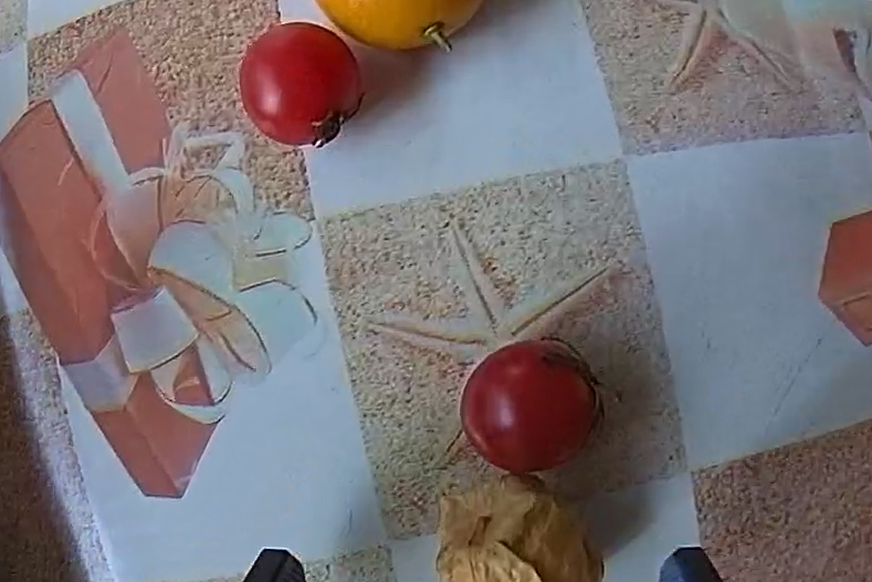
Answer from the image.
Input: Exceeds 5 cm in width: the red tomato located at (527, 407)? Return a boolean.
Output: false
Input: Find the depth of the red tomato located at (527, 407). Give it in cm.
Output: approximately 11.0 cm
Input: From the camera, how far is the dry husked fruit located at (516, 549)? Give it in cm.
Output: approximately 10.7 cm
